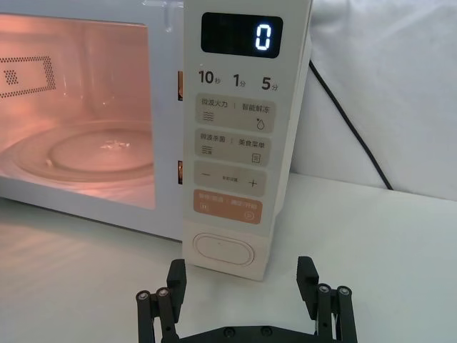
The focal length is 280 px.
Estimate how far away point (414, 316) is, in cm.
25.2
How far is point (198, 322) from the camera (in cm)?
23.3
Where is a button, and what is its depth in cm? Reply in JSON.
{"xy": [218, 248], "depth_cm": 25.3}
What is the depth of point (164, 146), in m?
0.224
